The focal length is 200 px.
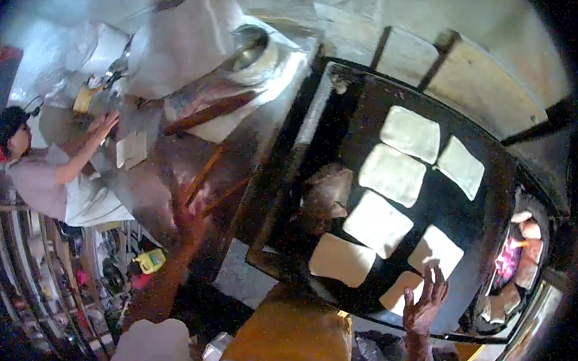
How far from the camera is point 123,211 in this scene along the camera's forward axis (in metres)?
0.72

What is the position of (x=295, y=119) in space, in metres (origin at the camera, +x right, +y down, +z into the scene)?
(0.017, -0.158, 0.514)

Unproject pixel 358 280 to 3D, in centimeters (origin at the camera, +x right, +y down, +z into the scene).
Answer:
(17.4, 24.3, 43.3)

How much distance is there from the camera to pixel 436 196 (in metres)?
0.41

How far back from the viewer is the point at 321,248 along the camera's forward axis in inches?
18.62

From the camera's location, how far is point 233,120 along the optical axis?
0.48 meters

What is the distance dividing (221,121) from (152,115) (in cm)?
31.6

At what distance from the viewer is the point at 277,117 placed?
0.48 m

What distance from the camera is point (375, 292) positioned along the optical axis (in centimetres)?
41.8

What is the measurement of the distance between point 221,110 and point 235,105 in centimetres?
4.0

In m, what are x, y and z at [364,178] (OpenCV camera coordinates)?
(0.181, -0.005, 0.462)

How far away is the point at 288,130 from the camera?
508 mm

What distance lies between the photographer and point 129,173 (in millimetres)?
620

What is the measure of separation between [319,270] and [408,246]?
227 mm

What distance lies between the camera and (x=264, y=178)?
19.61 inches
